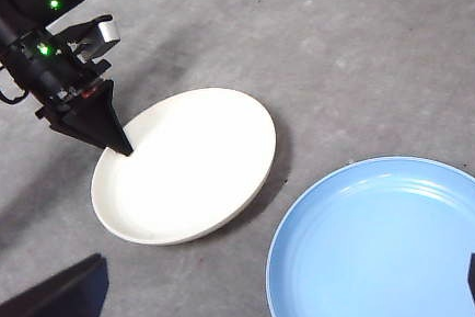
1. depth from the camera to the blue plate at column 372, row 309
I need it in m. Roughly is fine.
0.38 m
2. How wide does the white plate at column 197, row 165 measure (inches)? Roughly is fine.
8 in
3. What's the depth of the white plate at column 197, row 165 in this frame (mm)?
523 mm
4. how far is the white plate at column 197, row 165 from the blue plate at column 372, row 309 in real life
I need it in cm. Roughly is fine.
24 cm
